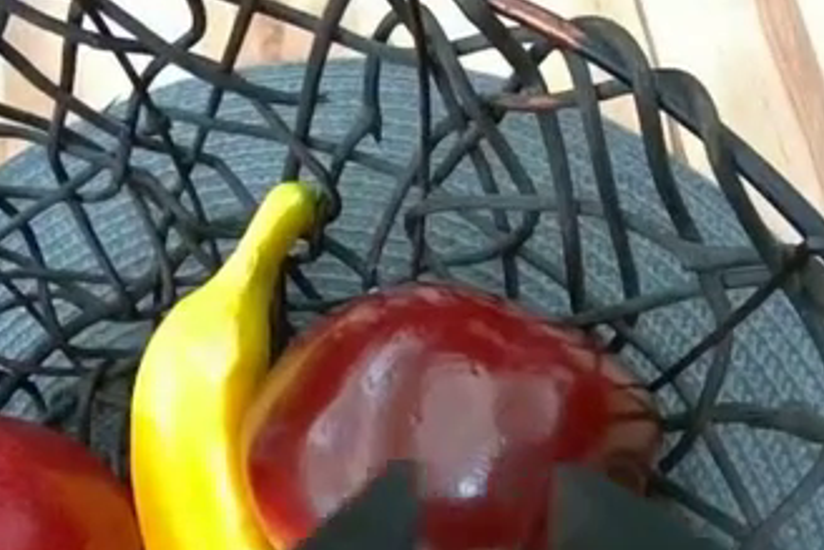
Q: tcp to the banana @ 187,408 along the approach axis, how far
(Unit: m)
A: approx. 0.054 meters
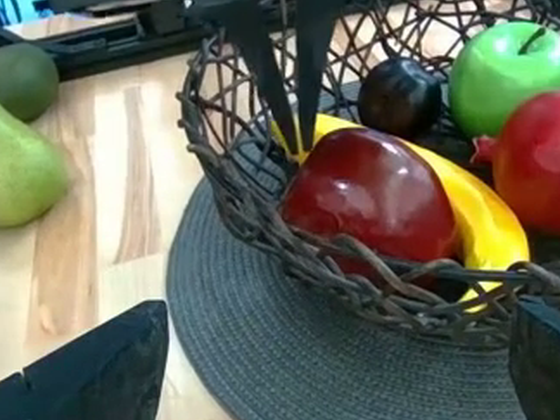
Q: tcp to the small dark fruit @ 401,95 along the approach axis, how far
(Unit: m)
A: approx. 0.274 meters
